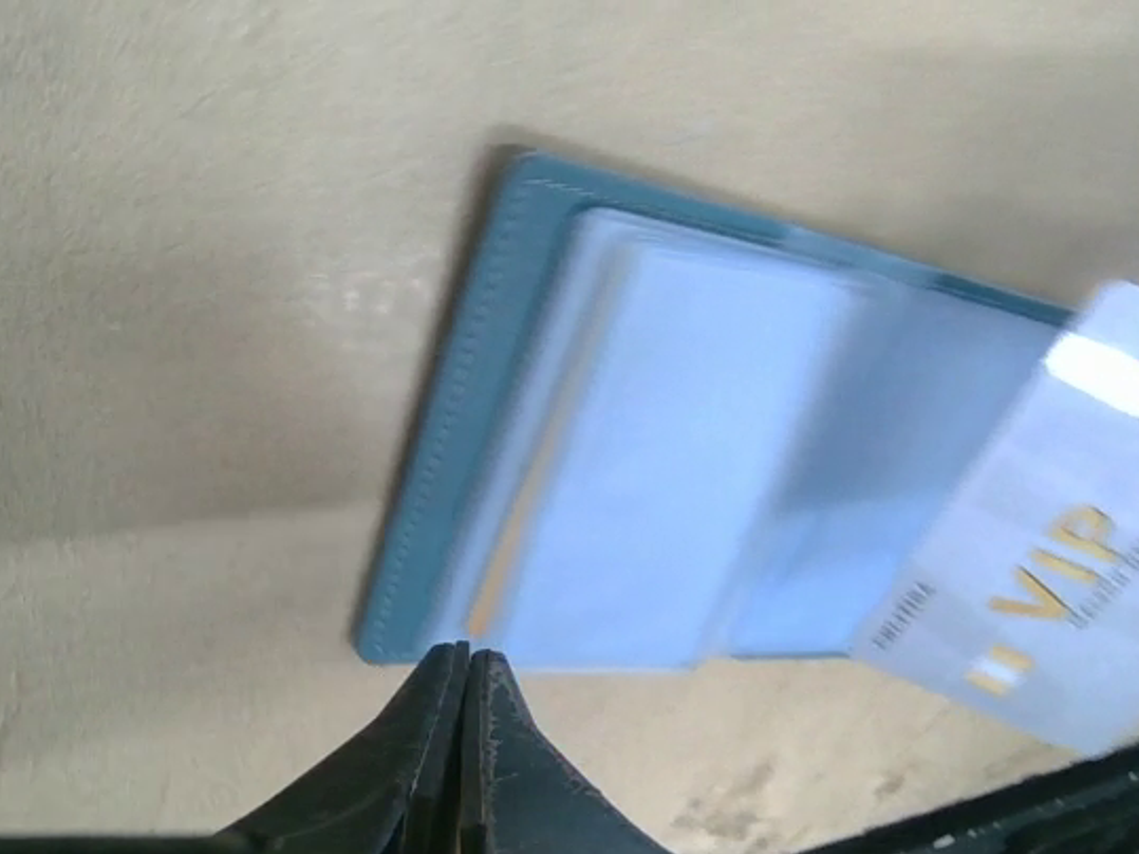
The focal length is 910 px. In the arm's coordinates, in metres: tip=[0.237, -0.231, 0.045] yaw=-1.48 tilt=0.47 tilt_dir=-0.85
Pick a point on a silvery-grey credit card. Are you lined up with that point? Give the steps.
Silvery-grey credit card: pixel (1121, 554)
Going straight down, the gripper lands at: (407, 553)
Gap right in the image: about 0.109 m
Gap up in the image: about 0.011 m
Image right, in the arm's axes = (cos(yaw), sin(yaw)) = (cos(-1.48), sin(-1.48)) = (0.091, -0.996)
Image up, in the arm's axes = (-sin(yaw), cos(yaw)) = (0.996, 0.091)
Move = gap right * image right + gap up * image up = 0.109 * (0.091, -0.996) + 0.011 * (0.996, 0.091) = (0.021, -0.108) m
Target = tip + move = (0.237, -0.231) + (0.021, -0.108) = (0.258, -0.339) m
Length of the move = sqrt(0.021^2 + (-0.108)^2) = 0.110 m
Lined up (within 0.02 m)? 0.110 >= 0.02, so no
